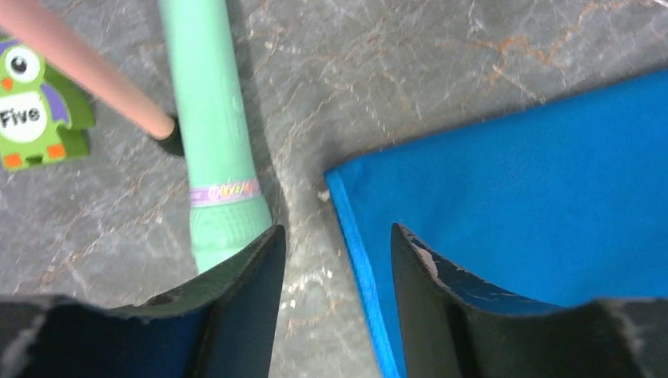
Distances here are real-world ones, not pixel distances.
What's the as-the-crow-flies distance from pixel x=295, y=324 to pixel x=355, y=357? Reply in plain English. The estimated distance from pixel x=355, y=357 to pixel x=295, y=324 is 1.8 inches.
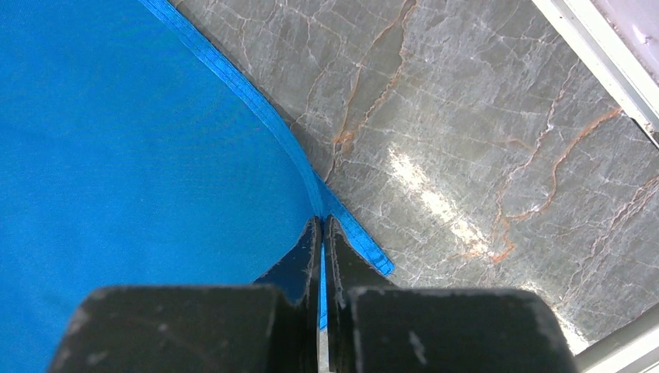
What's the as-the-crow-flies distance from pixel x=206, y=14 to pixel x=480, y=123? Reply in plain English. The estimated distance from pixel x=480, y=123 to pixel x=206, y=14 is 5.5 inches.
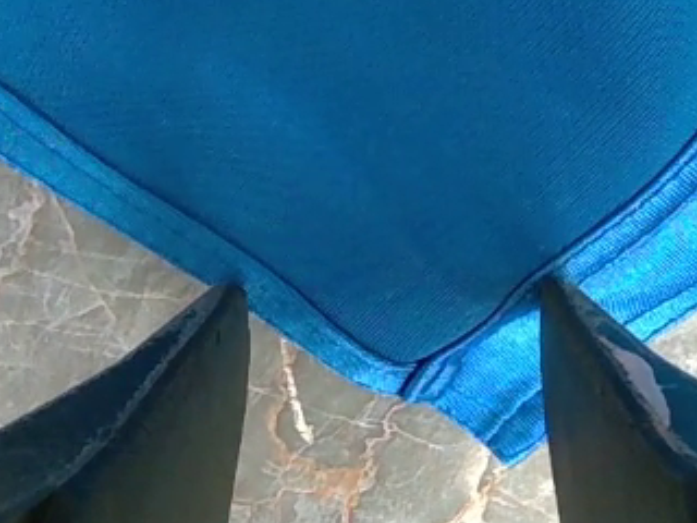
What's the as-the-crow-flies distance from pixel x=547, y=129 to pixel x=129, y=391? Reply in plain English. The estimated distance from pixel x=129, y=391 to pixel x=547, y=129 is 2.8 inches.
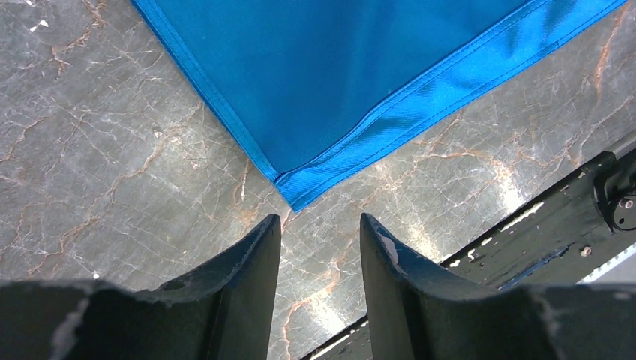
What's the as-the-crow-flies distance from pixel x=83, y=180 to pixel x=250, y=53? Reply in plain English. The estimated distance from pixel x=250, y=53 to pixel x=83, y=180 is 5.0 inches.
